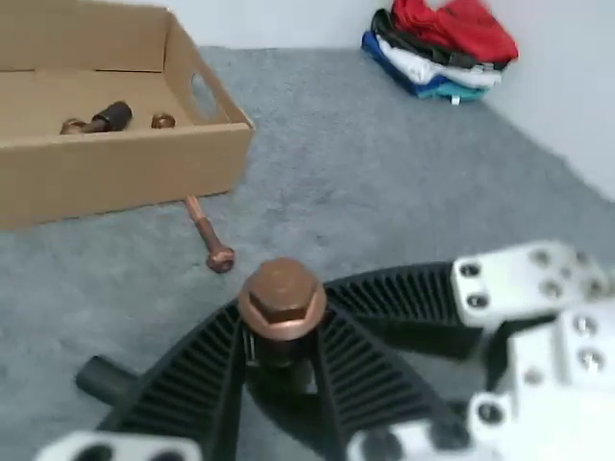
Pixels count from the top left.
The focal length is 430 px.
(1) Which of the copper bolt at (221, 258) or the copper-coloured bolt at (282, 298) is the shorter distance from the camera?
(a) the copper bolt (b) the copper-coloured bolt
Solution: b
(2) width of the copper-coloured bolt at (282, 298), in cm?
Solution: 2.1 cm
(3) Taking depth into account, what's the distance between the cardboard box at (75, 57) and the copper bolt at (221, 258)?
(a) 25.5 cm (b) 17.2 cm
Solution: a
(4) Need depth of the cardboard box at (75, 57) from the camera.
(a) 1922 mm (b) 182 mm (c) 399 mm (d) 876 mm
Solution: c
